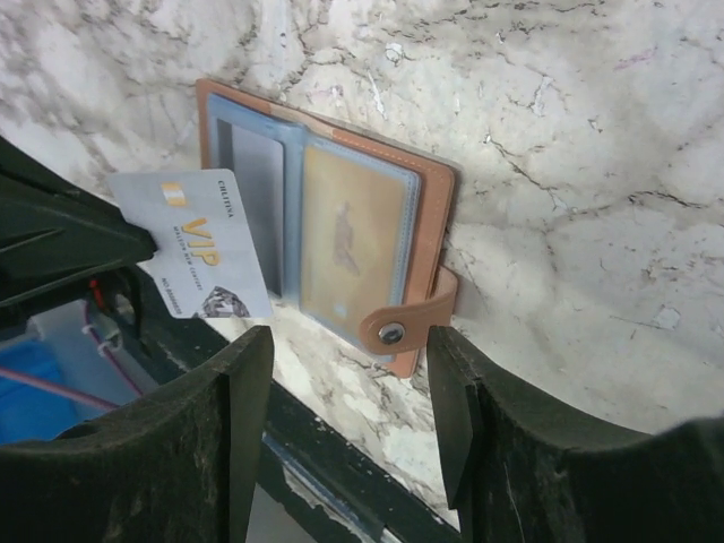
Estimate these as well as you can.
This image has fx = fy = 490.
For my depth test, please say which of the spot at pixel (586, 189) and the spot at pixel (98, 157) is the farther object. the spot at pixel (98, 157)
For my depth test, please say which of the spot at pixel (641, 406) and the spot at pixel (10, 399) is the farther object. the spot at pixel (10, 399)
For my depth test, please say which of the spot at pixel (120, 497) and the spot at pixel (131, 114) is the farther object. the spot at pixel (131, 114)
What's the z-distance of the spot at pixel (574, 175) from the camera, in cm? approx. 15 cm
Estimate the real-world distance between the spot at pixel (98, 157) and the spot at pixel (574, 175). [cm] approx. 36 cm
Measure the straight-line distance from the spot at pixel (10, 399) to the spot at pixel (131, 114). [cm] approx. 59 cm
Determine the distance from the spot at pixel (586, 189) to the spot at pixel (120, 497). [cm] approx. 15 cm
